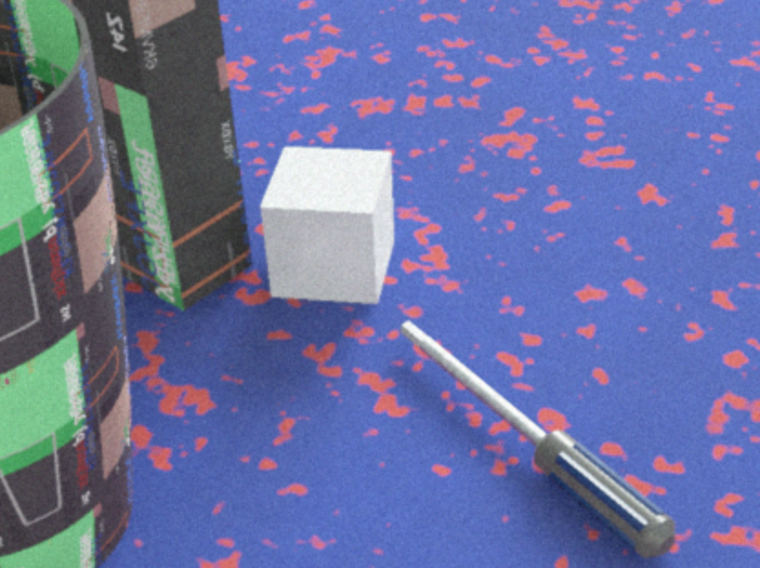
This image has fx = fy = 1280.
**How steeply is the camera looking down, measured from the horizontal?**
37°.

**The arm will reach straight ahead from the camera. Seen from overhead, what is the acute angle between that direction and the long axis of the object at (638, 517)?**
34°.

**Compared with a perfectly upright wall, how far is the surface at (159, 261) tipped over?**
0°.

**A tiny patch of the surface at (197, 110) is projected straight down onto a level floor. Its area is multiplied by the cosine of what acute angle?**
90°.

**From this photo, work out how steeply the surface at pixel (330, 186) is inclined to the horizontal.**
0°.

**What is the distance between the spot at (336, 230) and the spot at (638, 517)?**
13.4 centimeters.

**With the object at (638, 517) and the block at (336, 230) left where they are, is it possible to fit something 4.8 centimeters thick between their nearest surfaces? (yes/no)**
No.

